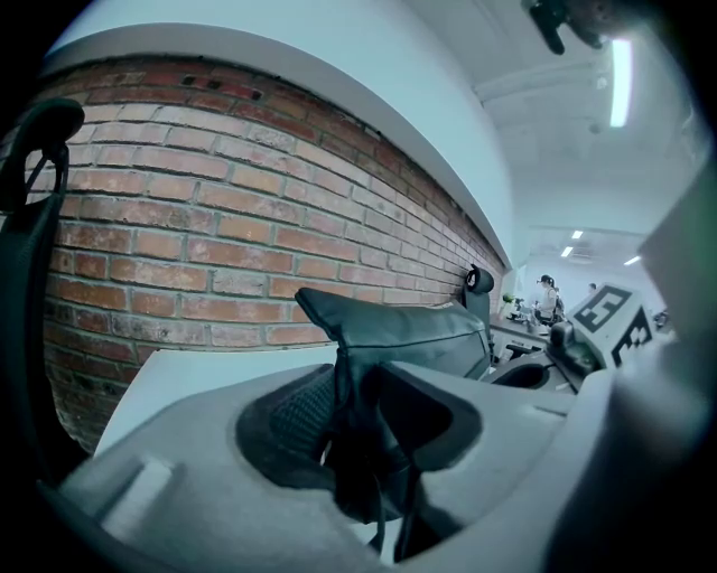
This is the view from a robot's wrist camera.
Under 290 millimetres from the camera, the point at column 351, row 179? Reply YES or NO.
NO

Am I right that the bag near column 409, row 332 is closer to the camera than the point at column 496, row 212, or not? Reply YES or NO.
YES

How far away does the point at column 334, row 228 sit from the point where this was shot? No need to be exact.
44 centimetres

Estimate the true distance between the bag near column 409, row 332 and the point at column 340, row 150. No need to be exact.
51 centimetres

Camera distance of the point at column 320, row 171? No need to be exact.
39 centimetres

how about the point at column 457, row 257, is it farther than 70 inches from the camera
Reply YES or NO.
NO

